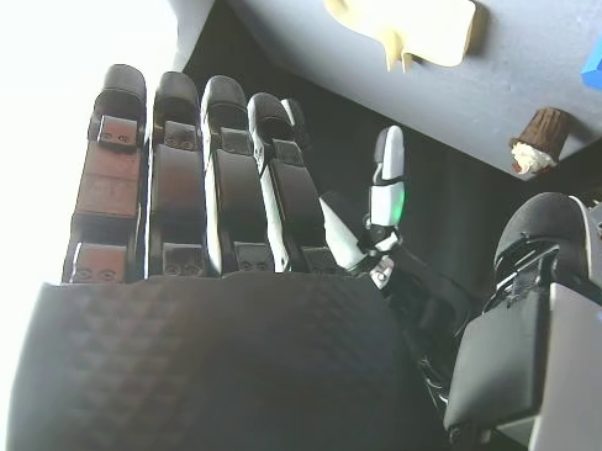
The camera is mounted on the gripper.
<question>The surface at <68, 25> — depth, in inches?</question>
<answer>Approximately 19.5 in.</answer>
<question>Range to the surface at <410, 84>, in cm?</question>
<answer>Approximately 61.7 cm.</answer>
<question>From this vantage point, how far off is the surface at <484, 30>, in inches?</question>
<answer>Approximately 15.5 in.</answer>
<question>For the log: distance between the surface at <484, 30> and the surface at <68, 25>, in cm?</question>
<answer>Approximately 48.5 cm.</answer>
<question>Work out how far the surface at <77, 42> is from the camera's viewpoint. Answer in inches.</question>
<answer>Approximately 20.2 in.</answer>
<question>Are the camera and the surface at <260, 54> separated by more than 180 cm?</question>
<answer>Nope.</answer>
